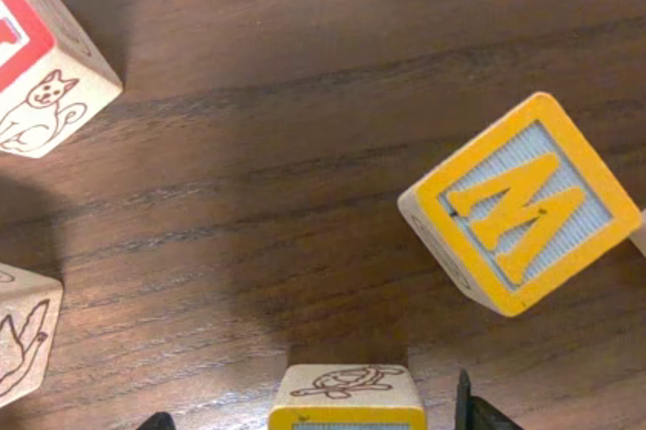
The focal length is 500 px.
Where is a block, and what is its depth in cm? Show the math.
Location: (519, 209)
Edge pixels: (468, 142), (569, 276)
Span in the image = sqrt((569 - 468)^2 + (276 - 142)^2) = 168 px
Actual span ≈ 3.0 cm
Depth = focal length * actual span / span in the image = 500 * 3.0 / 168 = 8.9 cm
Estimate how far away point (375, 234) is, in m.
0.120
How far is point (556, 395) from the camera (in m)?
0.120
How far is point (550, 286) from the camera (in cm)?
8.8
